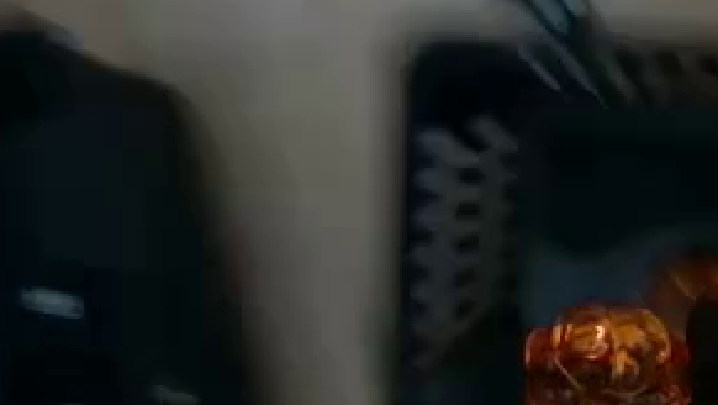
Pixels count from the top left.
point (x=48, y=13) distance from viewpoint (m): 0.22
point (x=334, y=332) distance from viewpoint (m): 0.21
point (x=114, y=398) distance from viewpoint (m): 0.22
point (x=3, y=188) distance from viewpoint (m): 0.23
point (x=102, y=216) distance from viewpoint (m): 0.22
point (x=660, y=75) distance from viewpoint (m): 0.12
